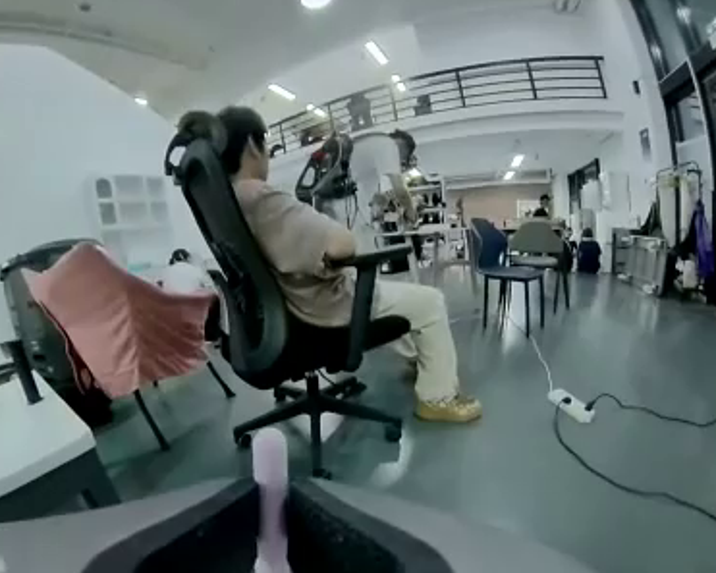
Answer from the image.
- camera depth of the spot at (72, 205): 205.0 cm
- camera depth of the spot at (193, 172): 70.3 cm
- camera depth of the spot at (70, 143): 203.0 cm
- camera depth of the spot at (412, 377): 159.7 cm
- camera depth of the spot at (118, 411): 119.2 cm
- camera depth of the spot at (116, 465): 78.3 cm
